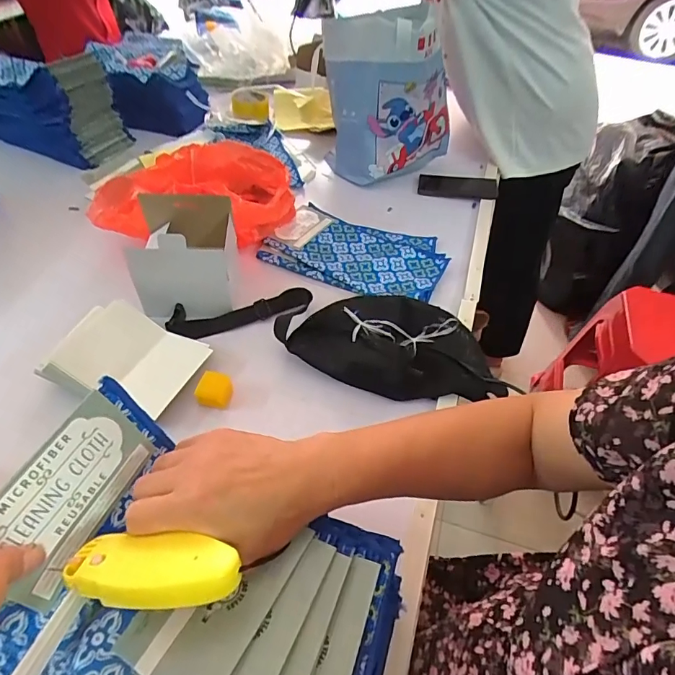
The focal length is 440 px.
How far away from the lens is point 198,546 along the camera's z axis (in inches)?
10.48

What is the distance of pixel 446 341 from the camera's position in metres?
0.60

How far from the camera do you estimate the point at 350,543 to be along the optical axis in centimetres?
31.9

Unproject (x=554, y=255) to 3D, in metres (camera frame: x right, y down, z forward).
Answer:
(0.733, -0.276, 1.497)

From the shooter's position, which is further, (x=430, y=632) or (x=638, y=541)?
(x=430, y=632)

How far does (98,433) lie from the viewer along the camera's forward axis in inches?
12.09

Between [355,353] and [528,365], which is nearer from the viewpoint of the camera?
[355,353]

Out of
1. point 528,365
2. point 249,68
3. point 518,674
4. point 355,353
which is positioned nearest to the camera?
point 518,674

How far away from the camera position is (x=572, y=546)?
27.4cm

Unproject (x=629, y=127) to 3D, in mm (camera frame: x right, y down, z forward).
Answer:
(898, -647, 1369)

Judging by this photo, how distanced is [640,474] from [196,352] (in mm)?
499

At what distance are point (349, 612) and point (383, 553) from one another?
4.4 centimetres

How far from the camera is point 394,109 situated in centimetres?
81.6

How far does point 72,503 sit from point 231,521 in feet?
0.37

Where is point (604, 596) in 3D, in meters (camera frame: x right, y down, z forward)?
(0.140, 0.135, 0.232)

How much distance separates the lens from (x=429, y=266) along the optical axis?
0.75 metres

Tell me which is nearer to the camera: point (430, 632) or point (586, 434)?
point (586, 434)

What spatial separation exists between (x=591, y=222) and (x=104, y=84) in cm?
144.8

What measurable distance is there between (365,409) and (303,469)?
287 mm

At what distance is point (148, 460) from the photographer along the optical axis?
1.132ft

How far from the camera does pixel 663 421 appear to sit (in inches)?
10.24

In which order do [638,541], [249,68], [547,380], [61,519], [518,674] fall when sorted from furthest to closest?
[547,380] → [249,68] → [61,519] → [518,674] → [638,541]

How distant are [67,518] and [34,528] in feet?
0.07
